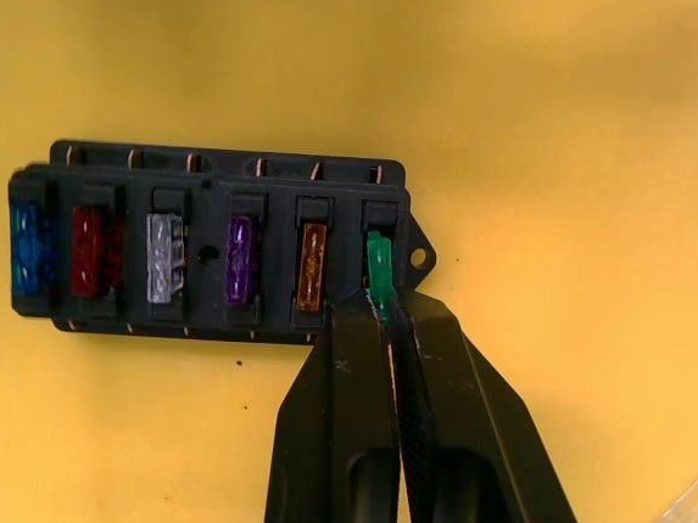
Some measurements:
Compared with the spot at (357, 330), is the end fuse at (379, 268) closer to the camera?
No.

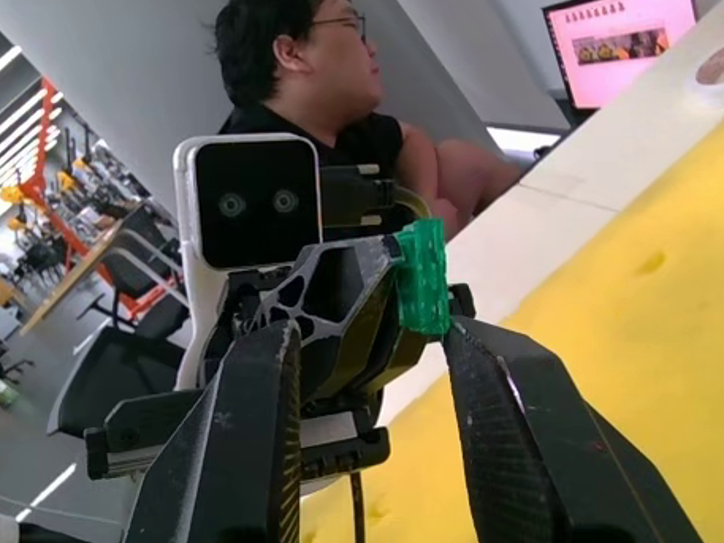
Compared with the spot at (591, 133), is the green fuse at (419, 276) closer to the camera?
Yes.

